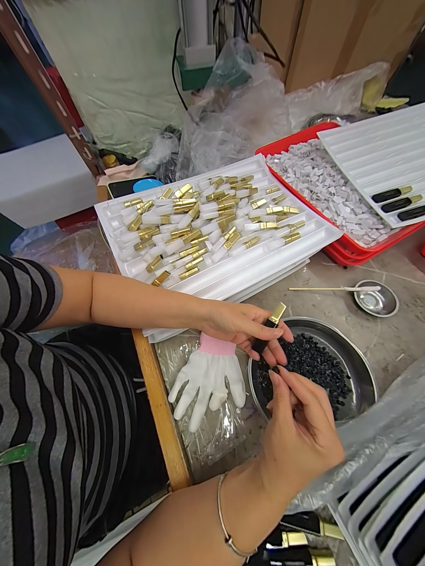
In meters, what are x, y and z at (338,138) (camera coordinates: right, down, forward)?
(0.326, -0.374, 0.461)

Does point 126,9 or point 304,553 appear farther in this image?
point 126,9

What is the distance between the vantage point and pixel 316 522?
24.5 centimetres

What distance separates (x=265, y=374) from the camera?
330 mm

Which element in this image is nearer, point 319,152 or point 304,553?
point 304,553

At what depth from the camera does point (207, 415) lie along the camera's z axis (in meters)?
0.310

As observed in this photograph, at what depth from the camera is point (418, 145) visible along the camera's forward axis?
1.471ft

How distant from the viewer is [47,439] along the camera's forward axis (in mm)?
169

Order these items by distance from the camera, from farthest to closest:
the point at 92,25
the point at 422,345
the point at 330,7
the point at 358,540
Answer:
the point at 330,7 > the point at 92,25 > the point at 422,345 > the point at 358,540

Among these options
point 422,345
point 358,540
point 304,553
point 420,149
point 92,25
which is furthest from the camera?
point 420,149

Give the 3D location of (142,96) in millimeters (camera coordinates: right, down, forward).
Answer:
(-199, -532, 508)

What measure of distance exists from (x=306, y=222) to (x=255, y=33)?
0.565 metres

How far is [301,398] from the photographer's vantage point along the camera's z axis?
195mm

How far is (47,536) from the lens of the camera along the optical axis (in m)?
0.142

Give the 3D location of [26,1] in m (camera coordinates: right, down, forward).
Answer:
(-0.362, -0.547, 0.347)

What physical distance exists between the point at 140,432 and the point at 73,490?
0.545 feet

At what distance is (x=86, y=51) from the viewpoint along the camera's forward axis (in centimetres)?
43.2

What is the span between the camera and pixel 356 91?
59.4 centimetres

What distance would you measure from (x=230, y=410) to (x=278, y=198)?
446 millimetres

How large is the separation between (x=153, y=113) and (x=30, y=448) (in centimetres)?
78.4

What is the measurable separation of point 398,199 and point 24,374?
67.9cm

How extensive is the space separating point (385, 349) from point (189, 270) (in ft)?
1.336

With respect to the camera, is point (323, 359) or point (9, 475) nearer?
point (9, 475)
